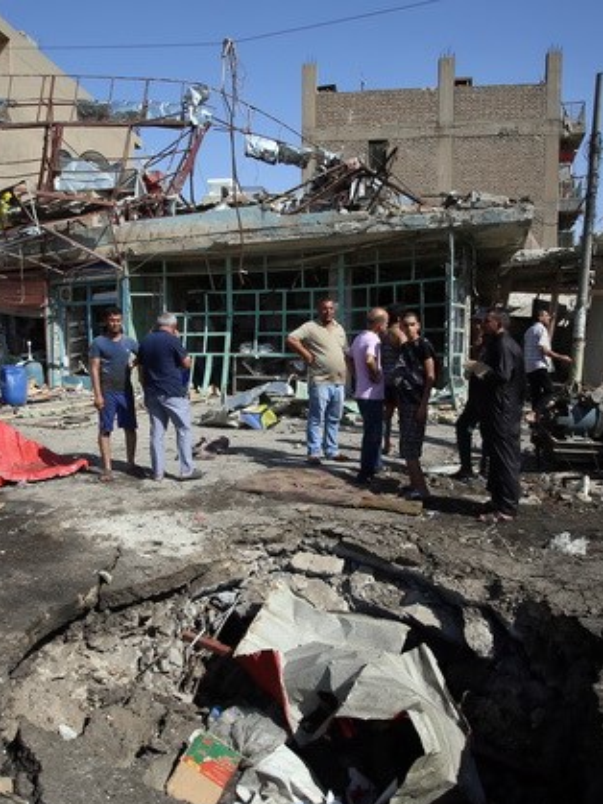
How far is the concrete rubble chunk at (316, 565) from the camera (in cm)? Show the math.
Endpoints: (288, 561), (343, 568)
Actual size ~ 37.5 cm
Size in pixels = sqrt((343 - 288)**2 + (568 - 561)**2) = 55 px
Focal length ~ 640 px
Distance from the camera = focal length * actual size / size in pixels = 640 * 37.5 / 55 = 436.4 cm
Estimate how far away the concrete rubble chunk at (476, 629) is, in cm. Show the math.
Endpoints: (475, 607), (480, 657)
Actual size ~ 29.0 cm
Size in pixels = sqrt((480 - 475)**2 + (657 - 607)**2) = 50 px
Distance from the camera = focal length * actual size / size in pixels = 640 * 29.0 / 50 = 371.2 cm
